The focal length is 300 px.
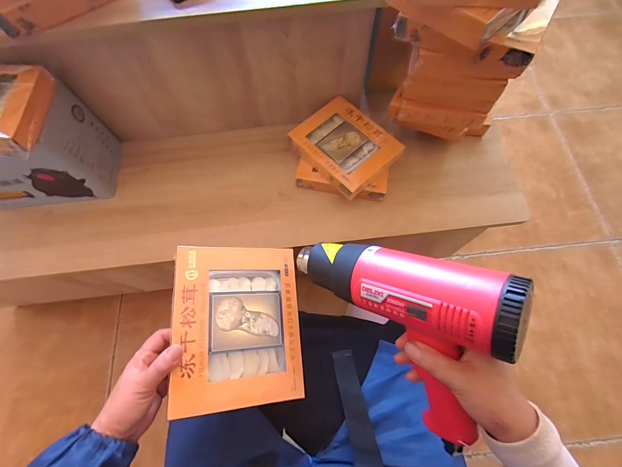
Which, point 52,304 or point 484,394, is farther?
point 52,304

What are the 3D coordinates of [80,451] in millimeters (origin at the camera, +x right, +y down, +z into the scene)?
(-220, 208, 288)

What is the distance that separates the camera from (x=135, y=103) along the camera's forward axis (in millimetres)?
640

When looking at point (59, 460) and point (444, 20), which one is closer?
point (59, 460)

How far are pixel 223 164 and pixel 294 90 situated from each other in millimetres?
234

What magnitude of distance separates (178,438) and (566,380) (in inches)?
42.53

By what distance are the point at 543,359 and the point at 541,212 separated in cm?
51.2

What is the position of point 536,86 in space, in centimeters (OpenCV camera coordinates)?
(98.6, -64.1, 131.8)

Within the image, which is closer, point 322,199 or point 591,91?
point 322,199

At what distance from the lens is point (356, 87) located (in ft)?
2.177

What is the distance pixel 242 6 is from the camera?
50.0 cm

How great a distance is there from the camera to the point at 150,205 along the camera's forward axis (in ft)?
2.229

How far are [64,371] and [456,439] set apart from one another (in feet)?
3.850

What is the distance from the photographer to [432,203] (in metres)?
0.651

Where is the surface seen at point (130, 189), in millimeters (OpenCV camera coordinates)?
(-414, -101, 692)

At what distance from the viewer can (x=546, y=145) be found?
1.213 metres

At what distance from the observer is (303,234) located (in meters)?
0.642

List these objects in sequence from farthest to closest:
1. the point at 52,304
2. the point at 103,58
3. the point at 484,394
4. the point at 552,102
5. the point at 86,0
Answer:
the point at 552,102
the point at 52,304
the point at 103,58
the point at 86,0
the point at 484,394

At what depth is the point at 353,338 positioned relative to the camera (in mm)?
581

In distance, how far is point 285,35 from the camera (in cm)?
54.0

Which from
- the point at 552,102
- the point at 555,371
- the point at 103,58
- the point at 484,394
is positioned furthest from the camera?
the point at 552,102

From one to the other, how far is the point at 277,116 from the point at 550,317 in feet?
3.280

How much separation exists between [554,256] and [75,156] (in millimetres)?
1376
